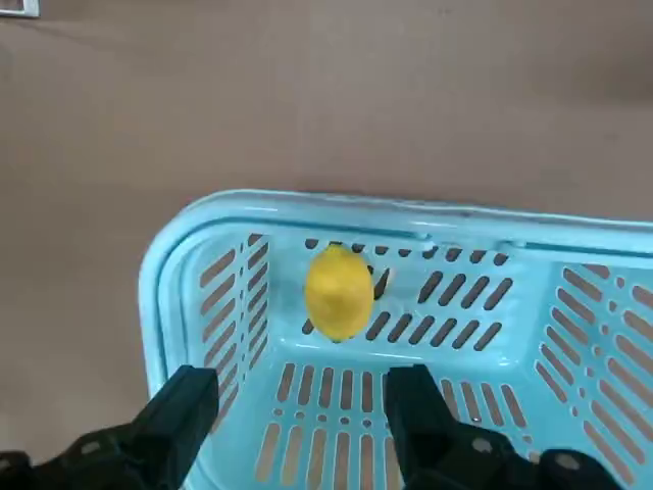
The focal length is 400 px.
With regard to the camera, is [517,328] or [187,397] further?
[517,328]

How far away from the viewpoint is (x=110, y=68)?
33.7cm

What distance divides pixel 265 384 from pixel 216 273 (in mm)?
149

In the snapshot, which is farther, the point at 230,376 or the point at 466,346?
the point at 466,346

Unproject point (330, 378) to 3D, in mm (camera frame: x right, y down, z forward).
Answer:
(0, 124, 380)

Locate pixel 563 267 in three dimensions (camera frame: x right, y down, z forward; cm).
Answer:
(20.2, 1.6, 33.8)

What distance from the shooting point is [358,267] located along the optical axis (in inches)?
13.08

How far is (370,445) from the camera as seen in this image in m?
0.316

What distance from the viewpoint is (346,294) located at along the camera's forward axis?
32.4cm

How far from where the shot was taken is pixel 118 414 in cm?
46.6

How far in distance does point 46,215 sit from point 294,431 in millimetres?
318

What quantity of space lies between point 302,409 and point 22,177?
345 mm

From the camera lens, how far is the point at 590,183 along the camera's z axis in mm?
333

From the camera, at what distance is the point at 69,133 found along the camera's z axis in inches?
14.12

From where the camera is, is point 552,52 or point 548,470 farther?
point 552,52

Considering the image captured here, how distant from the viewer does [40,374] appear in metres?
0.456

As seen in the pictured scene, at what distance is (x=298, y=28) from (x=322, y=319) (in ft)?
0.779

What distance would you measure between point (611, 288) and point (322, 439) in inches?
9.66

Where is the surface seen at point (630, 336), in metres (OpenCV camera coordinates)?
(0.202, 0.059, 0.263)

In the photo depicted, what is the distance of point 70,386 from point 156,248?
0.383 meters

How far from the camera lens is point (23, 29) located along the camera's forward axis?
1.090 ft

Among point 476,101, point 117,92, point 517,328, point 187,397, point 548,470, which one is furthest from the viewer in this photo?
point 517,328

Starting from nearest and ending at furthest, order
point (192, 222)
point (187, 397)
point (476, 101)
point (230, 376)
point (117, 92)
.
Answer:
1. point (187, 397)
2. point (192, 222)
3. point (230, 376)
4. point (476, 101)
5. point (117, 92)
